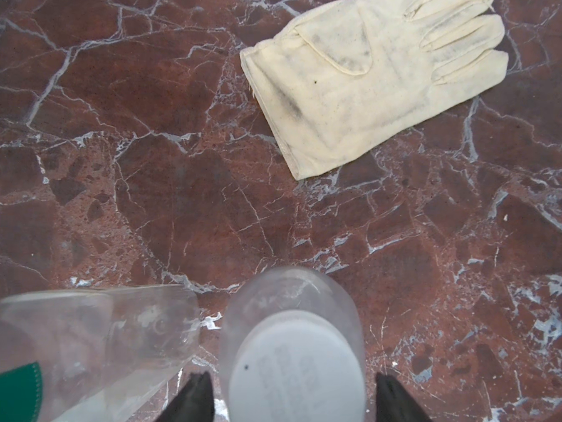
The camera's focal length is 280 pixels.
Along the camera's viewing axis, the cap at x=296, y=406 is 7.6 centimeters out.
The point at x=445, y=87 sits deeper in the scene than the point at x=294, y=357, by 19.0 centimeters.
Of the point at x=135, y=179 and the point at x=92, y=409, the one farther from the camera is the point at x=135, y=179.
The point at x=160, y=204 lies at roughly 25.6 centimeters from the camera.
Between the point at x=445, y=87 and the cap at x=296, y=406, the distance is 29.3 centimeters.
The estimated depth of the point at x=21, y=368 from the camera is 8.8 centimeters.
